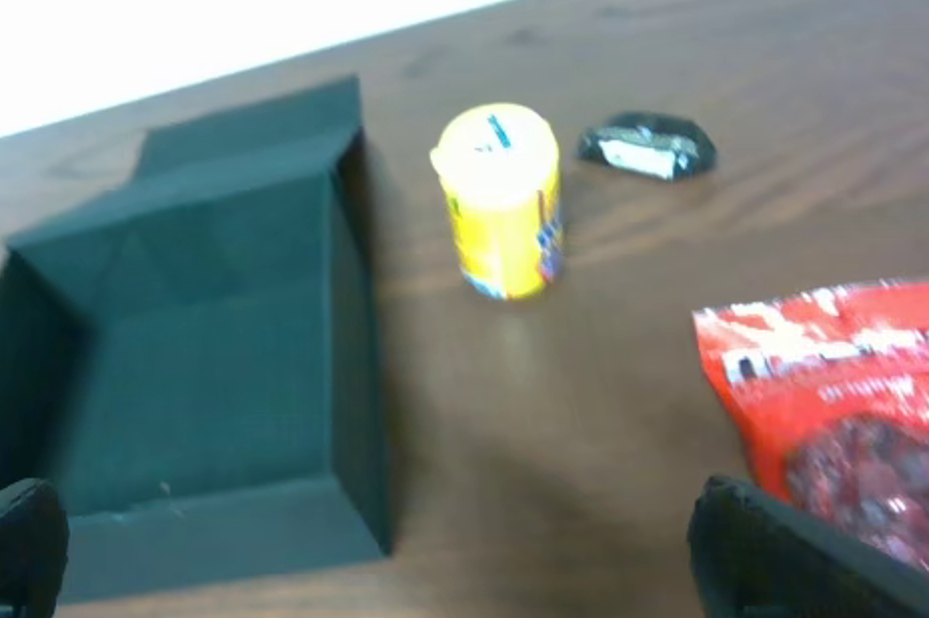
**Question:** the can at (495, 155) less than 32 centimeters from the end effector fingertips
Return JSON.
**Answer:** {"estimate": true}

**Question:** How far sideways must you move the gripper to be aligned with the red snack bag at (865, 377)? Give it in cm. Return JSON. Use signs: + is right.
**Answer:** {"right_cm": 19.0}

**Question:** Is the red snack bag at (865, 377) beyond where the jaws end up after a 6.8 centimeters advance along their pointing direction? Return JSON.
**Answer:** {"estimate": true}

